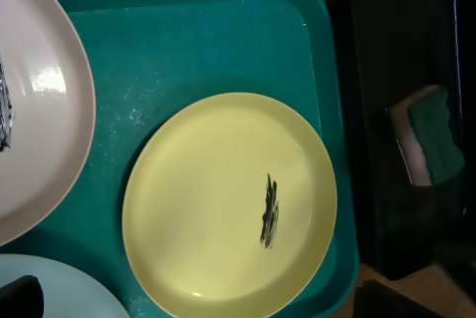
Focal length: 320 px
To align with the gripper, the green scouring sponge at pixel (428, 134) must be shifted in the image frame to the left.
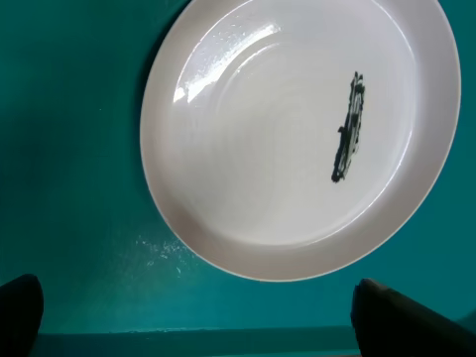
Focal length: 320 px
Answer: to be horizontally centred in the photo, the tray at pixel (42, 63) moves right.
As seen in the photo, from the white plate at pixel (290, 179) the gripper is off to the left.
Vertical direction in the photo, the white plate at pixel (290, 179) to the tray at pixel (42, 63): up.
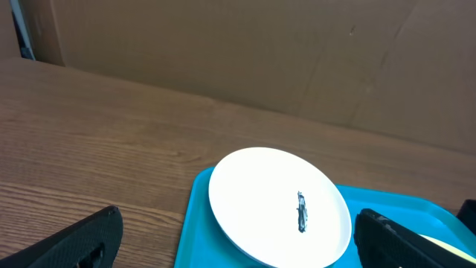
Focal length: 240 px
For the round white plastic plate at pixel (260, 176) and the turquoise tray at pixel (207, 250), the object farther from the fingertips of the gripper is the round white plastic plate.
